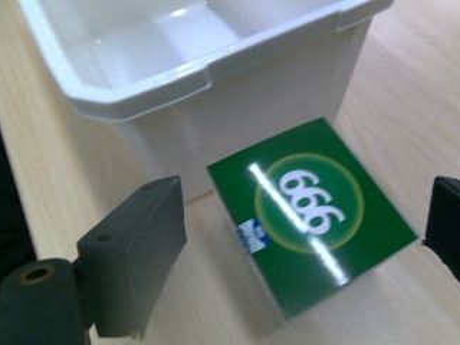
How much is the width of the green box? 0.073 meters
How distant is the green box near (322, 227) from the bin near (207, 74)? 0.088 meters
